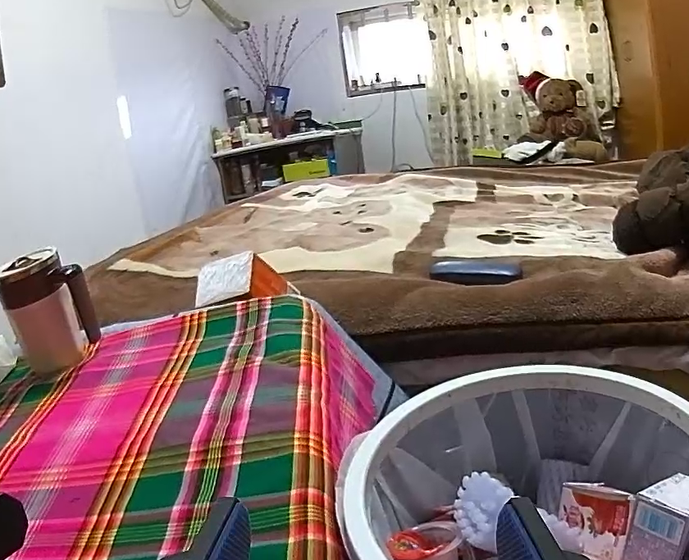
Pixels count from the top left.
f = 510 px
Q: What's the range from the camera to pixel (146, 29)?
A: 211.5 cm
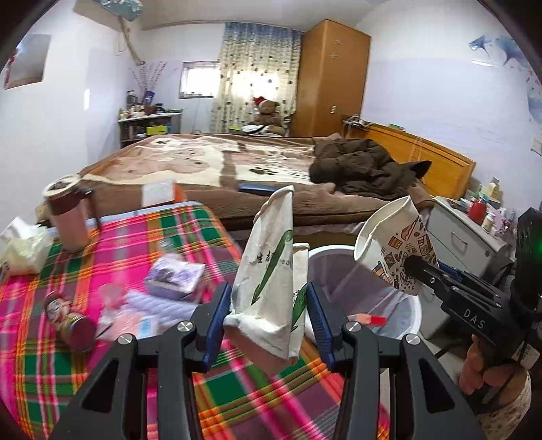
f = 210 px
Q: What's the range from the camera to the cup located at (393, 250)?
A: 17.0 cm
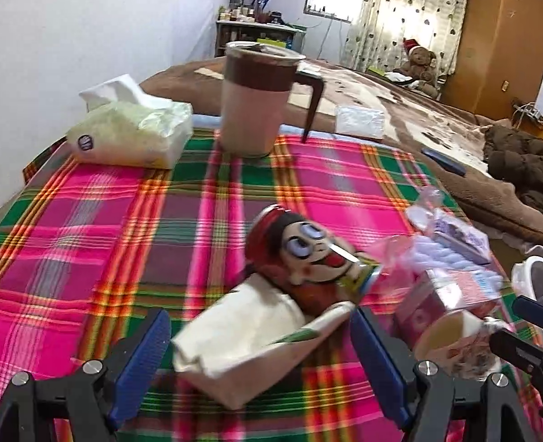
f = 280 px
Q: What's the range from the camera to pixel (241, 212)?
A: 25.6 cm
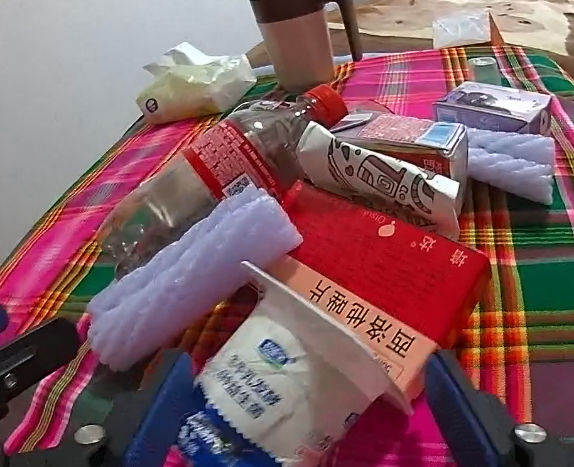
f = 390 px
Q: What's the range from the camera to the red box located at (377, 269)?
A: 14.4 cm
